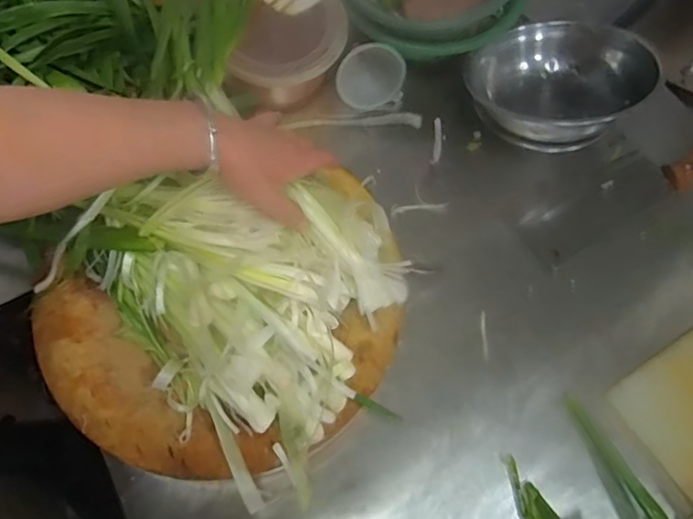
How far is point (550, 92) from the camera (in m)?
0.586
